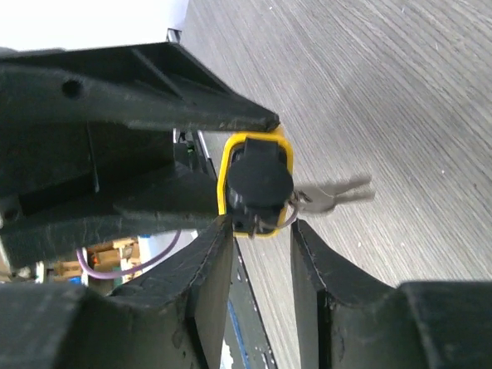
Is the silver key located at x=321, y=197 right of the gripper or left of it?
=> right
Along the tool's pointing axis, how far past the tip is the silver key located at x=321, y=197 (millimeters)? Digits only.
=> 6
